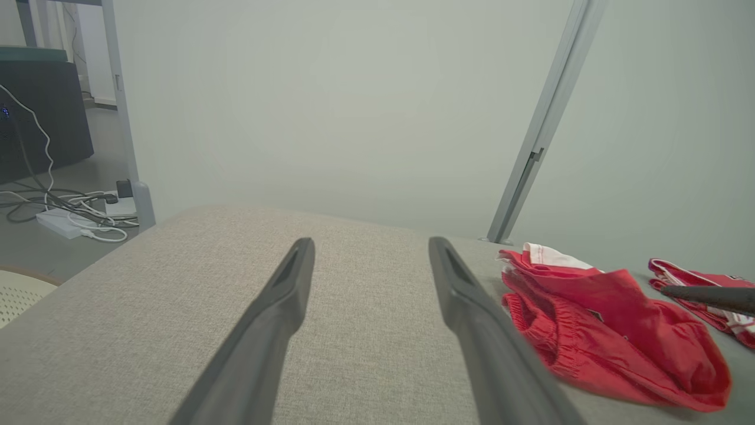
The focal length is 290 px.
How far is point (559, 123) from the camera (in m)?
0.683
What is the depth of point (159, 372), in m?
0.203
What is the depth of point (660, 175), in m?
0.719
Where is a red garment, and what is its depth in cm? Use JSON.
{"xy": [620, 343], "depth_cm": 23.6}
